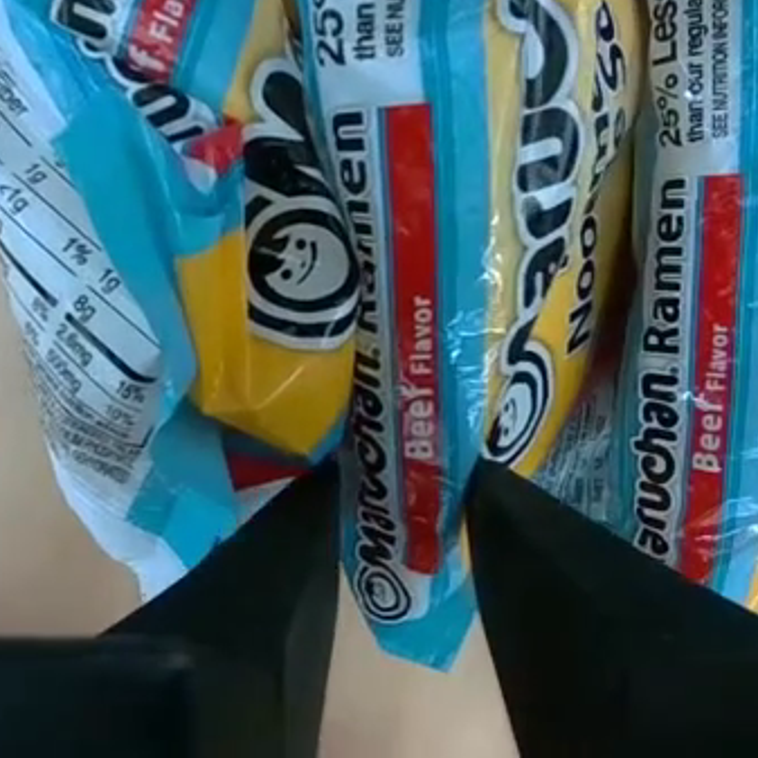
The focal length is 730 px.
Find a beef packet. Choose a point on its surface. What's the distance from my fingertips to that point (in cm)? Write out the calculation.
Where the fingertips would meet: pixel (400, 488), depth ≈ 11.0 cm
Beef packet: pixel (129, 95), depth ≈ 7.5 cm
Ahead = object depth − fingertip depth = 7.5 − 11.0 = -3.5 cm
Right of the fingertips ≈ -3.1 cm
Down from the fingertips ≈ -4.7 cm
Total distance = √(ahead² + right² + down²) = √((-3.5)² + (-3.1)² + (-4.7)²) = 6.6 cm
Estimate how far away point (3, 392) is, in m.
0.186
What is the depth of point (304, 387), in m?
0.086
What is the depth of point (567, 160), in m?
0.094
